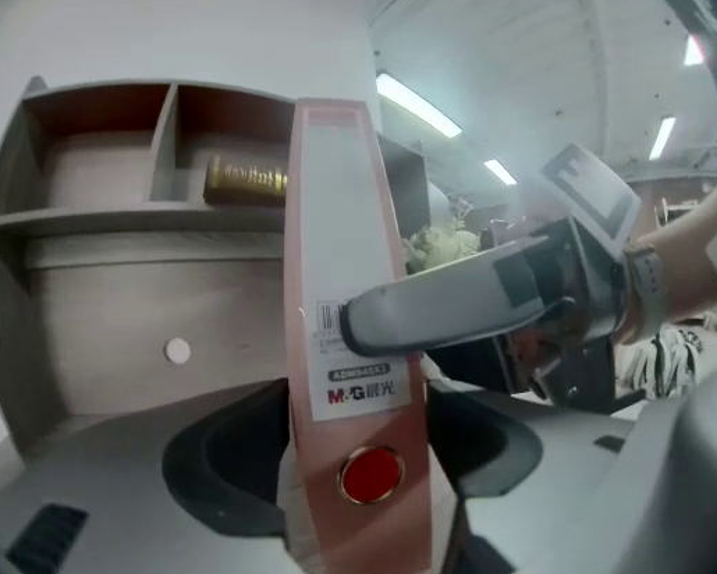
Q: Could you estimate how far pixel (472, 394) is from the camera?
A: Pixel (472, 394) sits about 2.6 inches away.
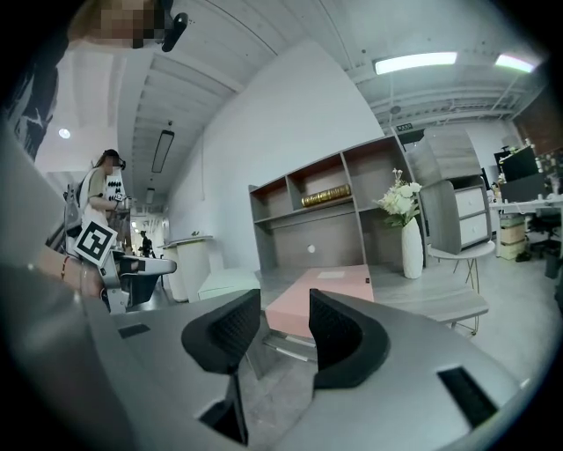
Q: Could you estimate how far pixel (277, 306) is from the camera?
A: Pixel (277, 306) sits about 12.0 inches away.
